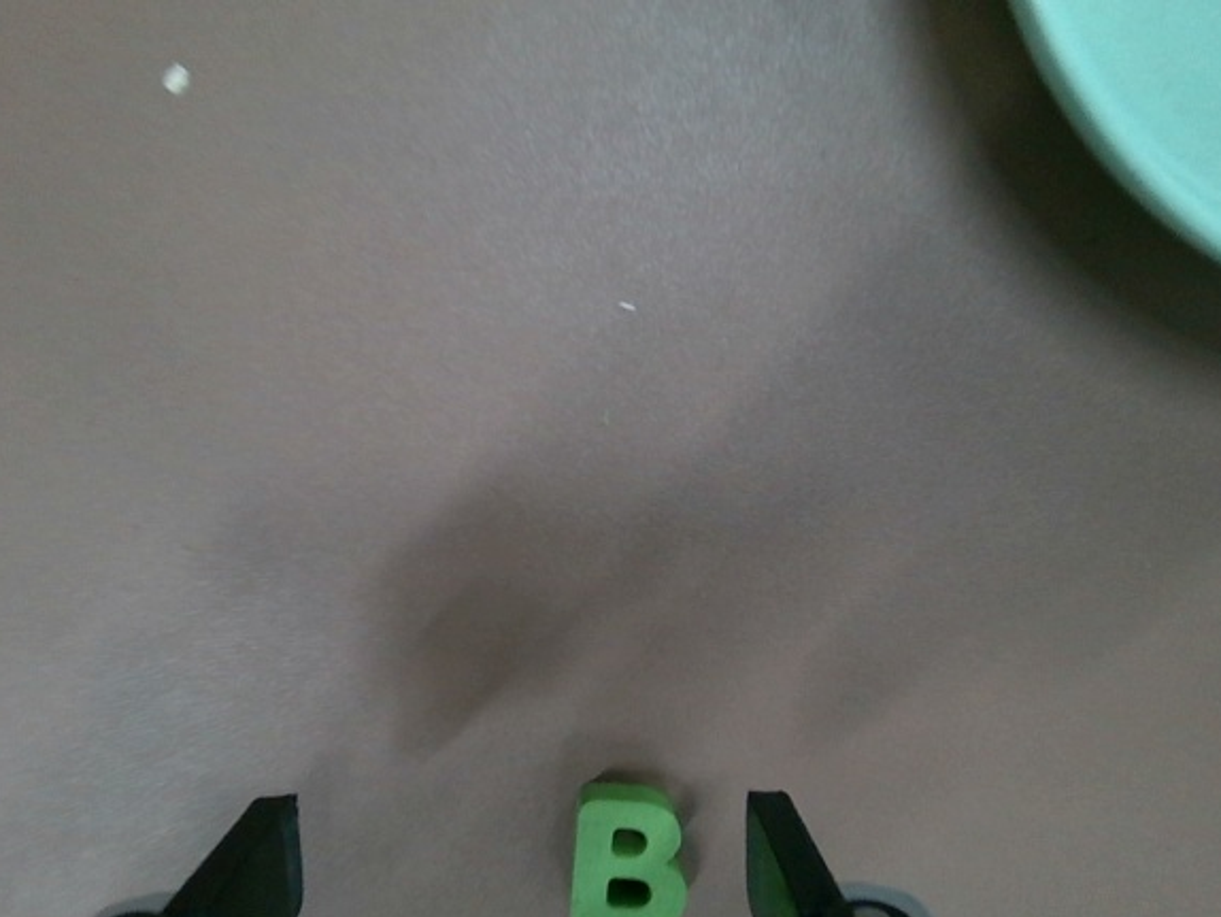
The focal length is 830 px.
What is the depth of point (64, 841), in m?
0.185
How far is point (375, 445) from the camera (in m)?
0.171
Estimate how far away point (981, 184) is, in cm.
16.1
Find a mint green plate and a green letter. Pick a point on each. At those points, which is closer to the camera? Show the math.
Mint green plate: at (1151, 75), depth ≈ 15.2 cm
Green letter: at (626, 873), depth ≈ 18.1 cm
Depths: 15.2 < 18.1
Closer: mint green plate
